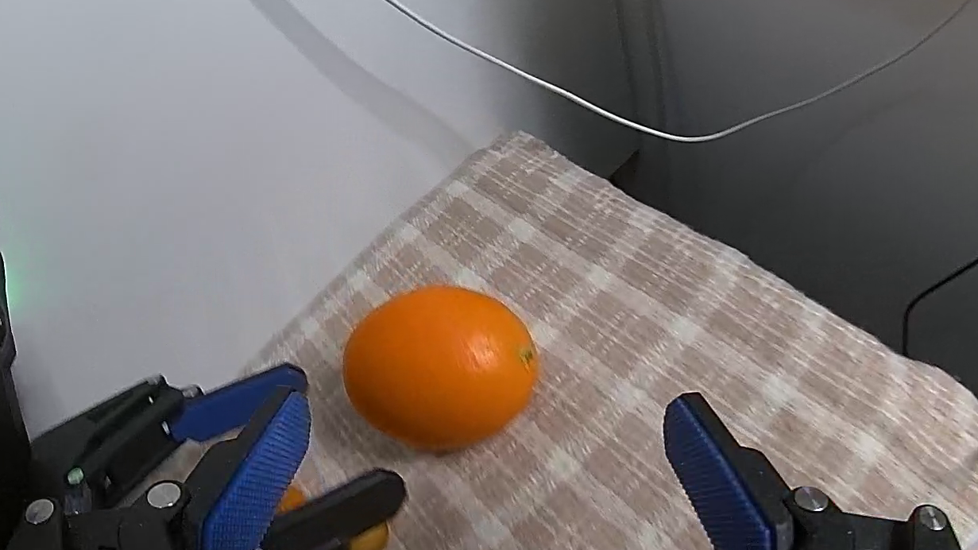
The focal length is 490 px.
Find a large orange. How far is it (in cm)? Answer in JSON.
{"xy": [441, 365], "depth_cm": 16.3}
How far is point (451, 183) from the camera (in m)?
0.286
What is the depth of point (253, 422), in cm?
9.0
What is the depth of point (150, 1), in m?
0.143
